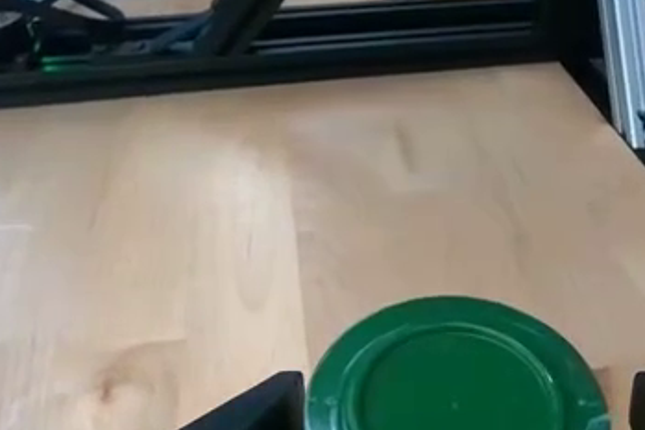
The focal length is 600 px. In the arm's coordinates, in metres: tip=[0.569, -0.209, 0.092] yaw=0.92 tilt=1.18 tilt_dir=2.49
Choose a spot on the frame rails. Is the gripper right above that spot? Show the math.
Frame rails: at (631, 48)
Spot straight below the gripper: (468, 407)
Gap right in the image ≈ 0.110 m
Gap up in the image ≈ 0.276 m
Image right, in the arm's axes = (cos(yaw), sin(yaw)) = (cos(0.92), sin(0.92)) = (0.606, 0.796)
Image up, in the arm's axes = (-sin(yaw), cos(yaw)) = (-0.796, 0.606)
Move = gap right · image right + gap up · image up = 0.110 · (0.606, 0.796) + 0.276 · (-0.796, 0.606) = (-0.153, 0.255) m
Target = tip + move = (0.569, -0.209) + (-0.153, 0.255) = (0.416, 0.046) m
Distance to move = √((-0.153)² + 0.255²) = 0.297 m
Lined up (within 0.02 m)? 0.297 ≥ 0.02, so no
